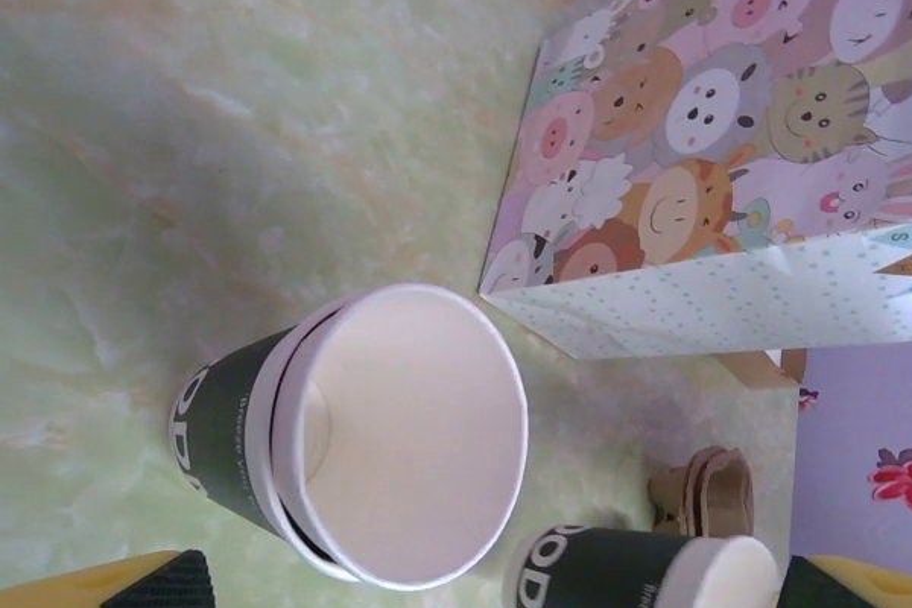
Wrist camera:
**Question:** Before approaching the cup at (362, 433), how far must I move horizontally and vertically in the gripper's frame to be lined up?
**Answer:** Move the gripper 6 cm left and 8 cm down.

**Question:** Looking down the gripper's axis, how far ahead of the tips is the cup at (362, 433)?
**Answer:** 14 cm along the approach axis.

